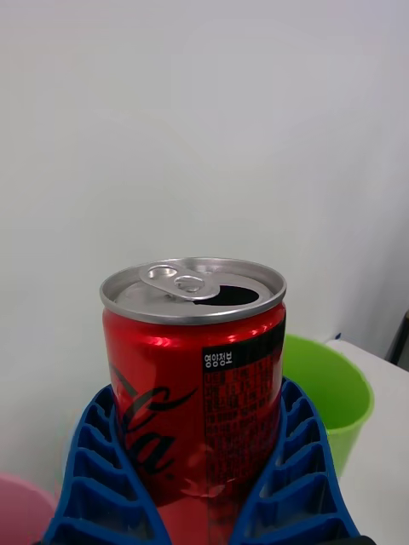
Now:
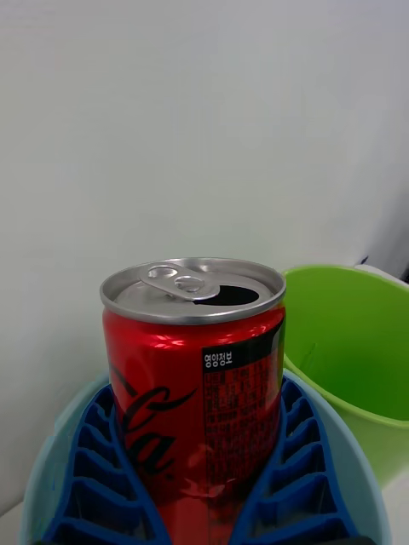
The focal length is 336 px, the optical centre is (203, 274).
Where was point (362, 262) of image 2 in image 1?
[335, 338]
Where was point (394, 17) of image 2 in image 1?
[316, 166]
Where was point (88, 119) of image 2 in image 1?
[110, 244]
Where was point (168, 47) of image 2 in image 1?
[159, 202]
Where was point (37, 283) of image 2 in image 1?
[70, 346]
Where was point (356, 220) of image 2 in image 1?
[321, 301]
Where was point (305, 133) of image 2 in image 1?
[260, 240]
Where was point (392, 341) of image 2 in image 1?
[328, 391]
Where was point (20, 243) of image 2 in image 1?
[63, 318]
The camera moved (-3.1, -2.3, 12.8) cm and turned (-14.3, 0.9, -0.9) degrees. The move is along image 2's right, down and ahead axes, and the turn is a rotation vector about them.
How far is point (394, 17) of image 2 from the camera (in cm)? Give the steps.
Same point in image 1: (316, 166)
Lens distortion: small
Without the rotation = (316, 166) rotated by (14.3, -0.9, 0.9) degrees = (326, 66)
Parallax in x = 326 − 394 = -68 px
Pixels from centre = 326 − 203 = 123 px
Depth = (focal length × move right − pixels from centre × move ahead) / parallax = (336 × (-3.1) − 123 × 12.8) / (-68) = (-1041.6 − 1574.4) / (-68) = -2616 / (-68) = 38.5 cm
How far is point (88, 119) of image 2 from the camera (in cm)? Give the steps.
Same point in image 1: (110, 244)
Lens distortion: small
Without the rotation = (110, 244) rotated by (14.3, -0.9, 0.9) degrees = (100, 154)
Parallax in y = 154 − 119 = 35 px
Pixels from centre = 154 − 274 = -120 px
Depth = (focal length × move down − pixels from centre × move ahead) / parallax = (336 × (-2.3) − (-120) × 12.8) / 35 = (-772.8 − (-1536)) / 35 = 763.2 / 35 = 21.8 cm
